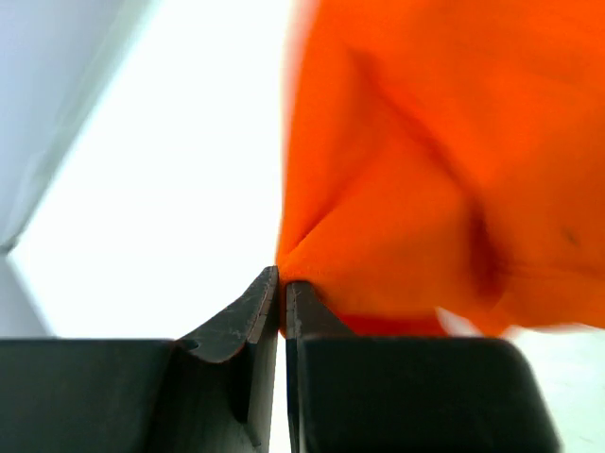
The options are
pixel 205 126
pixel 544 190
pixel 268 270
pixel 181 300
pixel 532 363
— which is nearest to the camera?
pixel 268 270

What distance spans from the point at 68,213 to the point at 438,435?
0.543 m

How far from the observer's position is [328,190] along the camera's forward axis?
0.175 meters

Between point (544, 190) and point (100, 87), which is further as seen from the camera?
point (100, 87)

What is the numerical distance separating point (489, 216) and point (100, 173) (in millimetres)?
423

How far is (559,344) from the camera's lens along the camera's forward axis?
246 mm

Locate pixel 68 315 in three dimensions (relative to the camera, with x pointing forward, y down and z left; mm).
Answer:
(498, 114, 313)

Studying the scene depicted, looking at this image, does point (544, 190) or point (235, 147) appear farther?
point (235, 147)

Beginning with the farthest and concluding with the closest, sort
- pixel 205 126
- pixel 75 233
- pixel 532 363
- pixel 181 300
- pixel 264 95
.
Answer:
1. pixel 75 233
2. pixel 181 300
3. pixel 205 126
4. pixel 264 95
5. pixel 532 363

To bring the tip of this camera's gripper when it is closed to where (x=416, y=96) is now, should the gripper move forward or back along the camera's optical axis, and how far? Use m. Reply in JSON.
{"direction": "forward", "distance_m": 0.034}

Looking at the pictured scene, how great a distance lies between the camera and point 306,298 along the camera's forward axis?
10.7 centimetres

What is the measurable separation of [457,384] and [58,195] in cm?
56.0

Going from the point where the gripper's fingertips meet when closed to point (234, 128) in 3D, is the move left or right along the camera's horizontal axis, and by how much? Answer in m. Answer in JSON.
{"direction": "left", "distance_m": 0.054}

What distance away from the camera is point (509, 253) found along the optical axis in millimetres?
183

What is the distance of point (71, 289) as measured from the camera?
0.488 m

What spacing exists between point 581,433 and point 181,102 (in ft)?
1.398

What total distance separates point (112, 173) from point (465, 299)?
399mm

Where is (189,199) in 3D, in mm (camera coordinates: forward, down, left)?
(378, -34, 112)

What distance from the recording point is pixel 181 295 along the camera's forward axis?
1.303 feet

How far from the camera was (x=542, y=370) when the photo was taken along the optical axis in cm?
25.2

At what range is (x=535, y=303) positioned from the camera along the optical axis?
0.622ft

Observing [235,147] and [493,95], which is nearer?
[493,95]

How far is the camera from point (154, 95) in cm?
38.6

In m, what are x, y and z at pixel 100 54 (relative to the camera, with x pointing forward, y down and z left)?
(0.416, -0.203, 0.226)

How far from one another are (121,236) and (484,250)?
38.9 centimetres

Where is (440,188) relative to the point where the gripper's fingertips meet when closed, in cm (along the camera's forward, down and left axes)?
(2.7, -3.8, -7.3)

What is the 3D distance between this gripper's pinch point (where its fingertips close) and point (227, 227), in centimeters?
22.1
